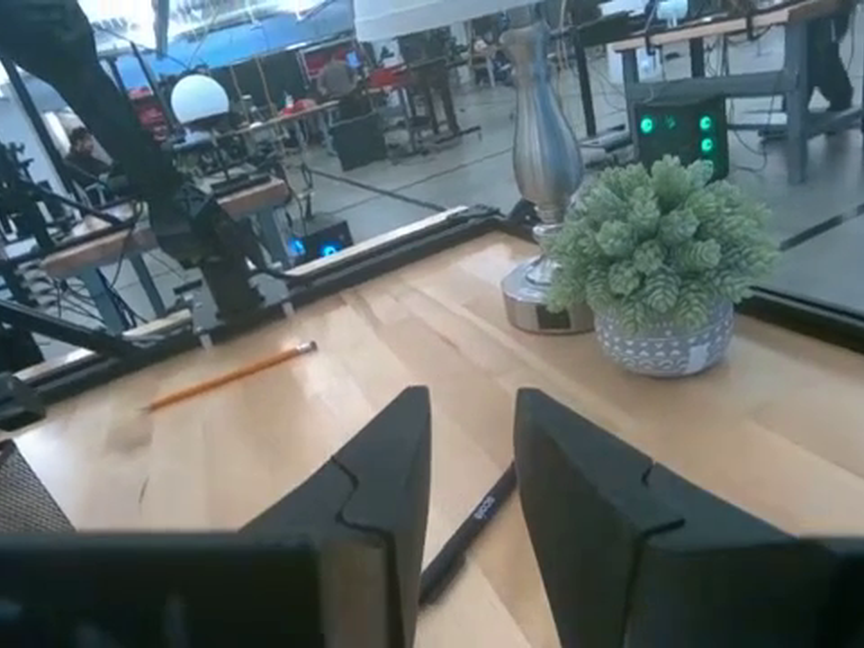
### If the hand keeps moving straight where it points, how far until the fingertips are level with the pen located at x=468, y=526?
Around 0.177 m to go.

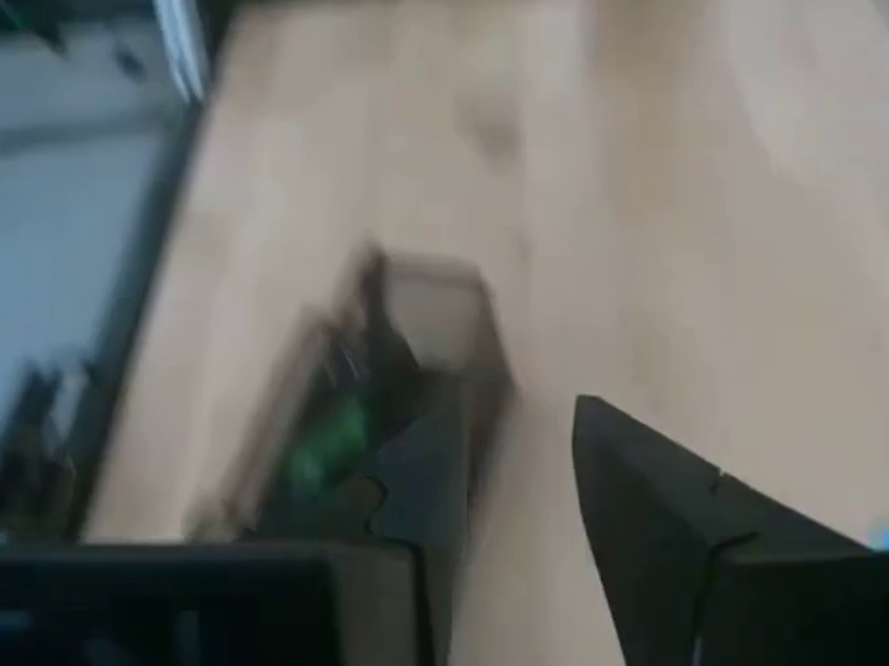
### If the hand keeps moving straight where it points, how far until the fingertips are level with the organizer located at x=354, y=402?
Around 0.175 m to go.

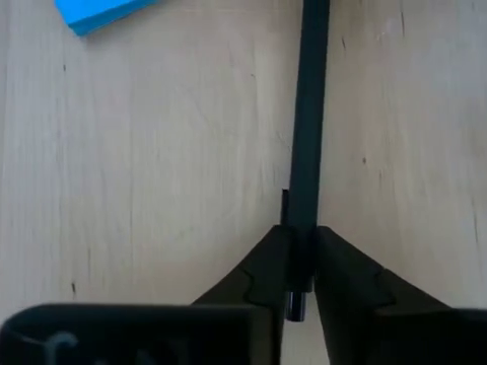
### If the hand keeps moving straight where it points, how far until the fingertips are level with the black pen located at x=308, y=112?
Around 0.010 m to go.

